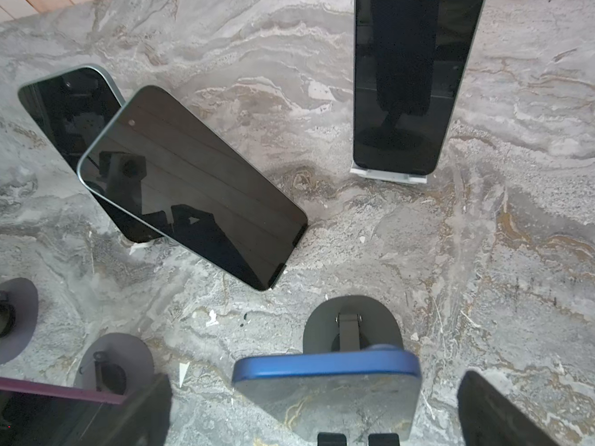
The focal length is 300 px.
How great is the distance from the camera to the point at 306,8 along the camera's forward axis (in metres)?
0.362

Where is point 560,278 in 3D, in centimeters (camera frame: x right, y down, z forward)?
(20.6, 4.1, 22.2)

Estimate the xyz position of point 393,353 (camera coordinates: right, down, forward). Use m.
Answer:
(0.033, 0.043, 0.103)

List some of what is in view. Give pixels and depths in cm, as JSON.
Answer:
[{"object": "white stand", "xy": [391, 176], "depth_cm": 26.5}, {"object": "dark round stand", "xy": [351, 322], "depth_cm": 23.7}, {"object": "teal-edged phone", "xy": [189, 184], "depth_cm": 20.1}, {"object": "blue-edged phone", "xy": [326, 396], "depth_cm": 12.6}]

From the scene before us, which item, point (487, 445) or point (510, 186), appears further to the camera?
point (510, 186)

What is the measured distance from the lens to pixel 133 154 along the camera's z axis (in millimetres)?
183

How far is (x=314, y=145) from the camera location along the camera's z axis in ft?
1.006

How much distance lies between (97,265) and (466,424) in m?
0.358

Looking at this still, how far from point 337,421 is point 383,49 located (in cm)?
21.3

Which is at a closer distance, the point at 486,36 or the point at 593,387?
the point at 593,387

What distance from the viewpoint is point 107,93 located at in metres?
0.226

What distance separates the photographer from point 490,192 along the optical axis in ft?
0.826

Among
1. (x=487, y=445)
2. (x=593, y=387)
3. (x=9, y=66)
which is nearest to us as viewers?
(x=487, y=445)

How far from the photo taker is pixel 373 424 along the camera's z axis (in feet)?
0.579

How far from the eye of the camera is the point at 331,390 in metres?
0.119

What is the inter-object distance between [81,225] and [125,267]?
0.272 feet

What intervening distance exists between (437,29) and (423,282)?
174 millimetres

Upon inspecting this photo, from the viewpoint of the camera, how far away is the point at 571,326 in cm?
21.2
